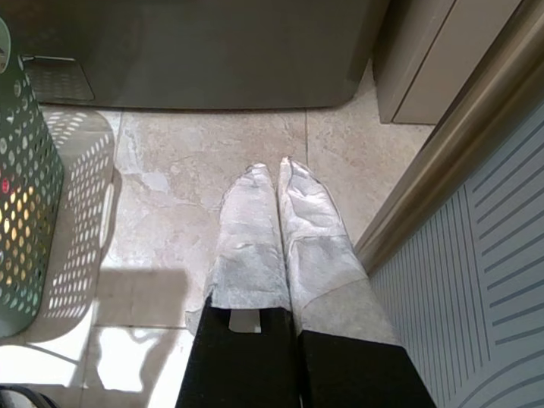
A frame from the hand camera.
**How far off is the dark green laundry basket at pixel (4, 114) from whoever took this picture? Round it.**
54 cm

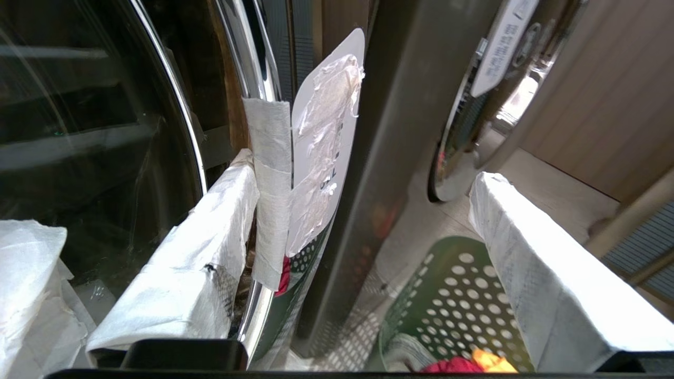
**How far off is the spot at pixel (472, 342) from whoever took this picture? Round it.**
54 cm

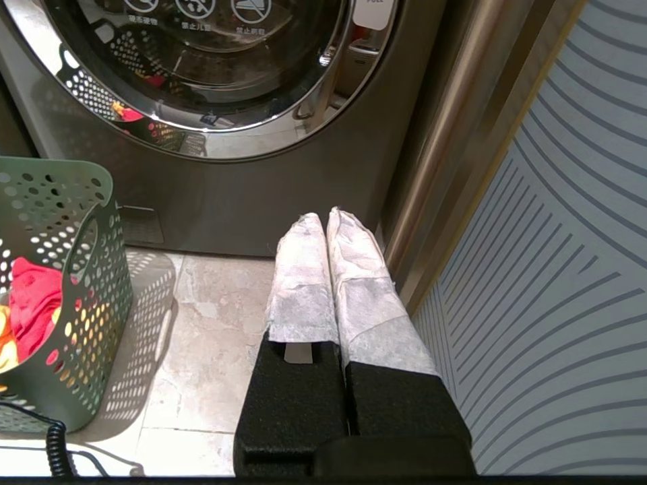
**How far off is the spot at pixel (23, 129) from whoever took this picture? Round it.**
76 cm

